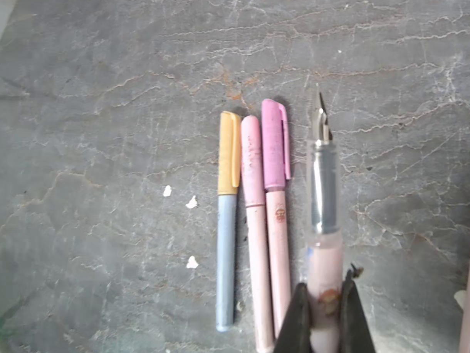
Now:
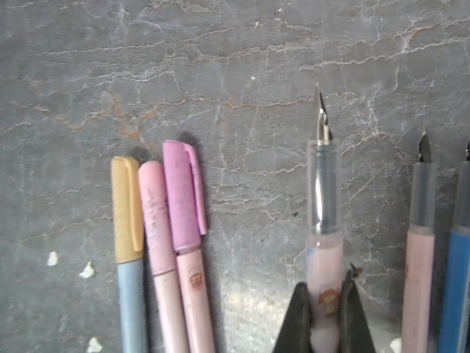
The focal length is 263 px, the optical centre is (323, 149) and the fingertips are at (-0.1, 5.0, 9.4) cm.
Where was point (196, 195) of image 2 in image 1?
[285, 146]
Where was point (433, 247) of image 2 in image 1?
out of view
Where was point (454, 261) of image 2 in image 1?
out of view
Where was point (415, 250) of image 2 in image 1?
out of view
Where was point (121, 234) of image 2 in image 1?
[224, 172]
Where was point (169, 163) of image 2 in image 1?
[266, 117]
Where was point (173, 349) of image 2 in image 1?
[257, 269]
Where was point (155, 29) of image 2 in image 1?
[261, 13]
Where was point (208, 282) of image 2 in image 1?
[288, 220]
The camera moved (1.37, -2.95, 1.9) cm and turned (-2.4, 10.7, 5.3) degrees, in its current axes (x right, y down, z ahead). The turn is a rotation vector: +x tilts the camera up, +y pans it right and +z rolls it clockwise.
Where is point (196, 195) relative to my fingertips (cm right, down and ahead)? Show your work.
Match in image 1: (285, 146)
Lens distortion: small
Corrected for the turn = (285, 146) rotated by (2.4, -10.7, -5.3) degrees = (232, 141)
Disparity in y = 141 - 195 = -54 px
Pixels from centre = 141 - 149 = -8 px
Depth = (focal length * move down - pixels from centre * move ahead) / disparity = (263 * (-2.95) - (-8) * 1.9) / (-54) = (-775.85 - (-15.2)) / (-54) = -760.65 / (-54) = 14.1 cm
Right of the camera ≈ -6.9 cm
Down from the camera ≈ 2.3 cm
Offset = (right, down, depth) - fingertips = (-6.9, 2.3, 14.1) - (-0.1, 5.0, 9.4) = (-6.8, -2.7, 4.7) cm
Would the fingertips close on that exact spot? no
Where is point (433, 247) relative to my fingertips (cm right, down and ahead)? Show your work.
Match in image 1: out of view, so can't triangulate
Depth ≈ 11.8 cm
Right of the camera ≈ 5.0 cm
Down from the camera ≈ 4.1 cm
Offset = (right, down, depth) - fingertips = (5.0, 4.1, 11.8) - (-0.1, 5.0, 9.4) = (5.1, -0.9, 2.4) cm
Would the fingertips close on that exact spot? no
